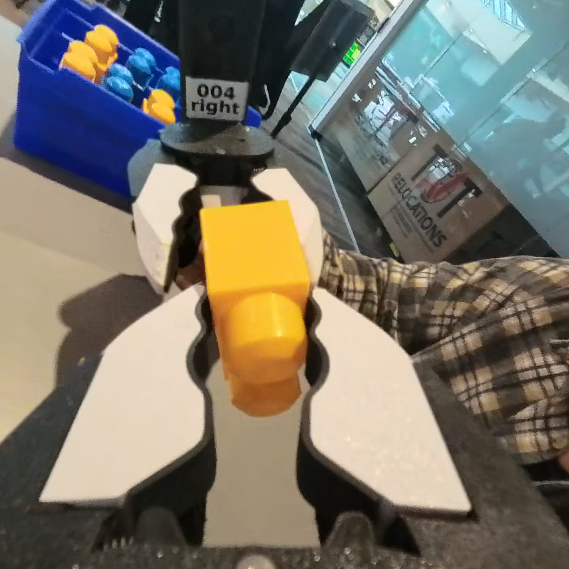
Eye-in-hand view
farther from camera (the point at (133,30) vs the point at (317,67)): The point at (317,67)
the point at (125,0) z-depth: 110.8 inches
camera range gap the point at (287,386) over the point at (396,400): 1.6 inches
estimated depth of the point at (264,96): 86.2 inches
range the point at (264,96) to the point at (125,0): 60.5 inches
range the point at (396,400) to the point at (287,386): 1.9 inches
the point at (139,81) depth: 18.0 inches
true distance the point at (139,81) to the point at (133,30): 3.5 inches
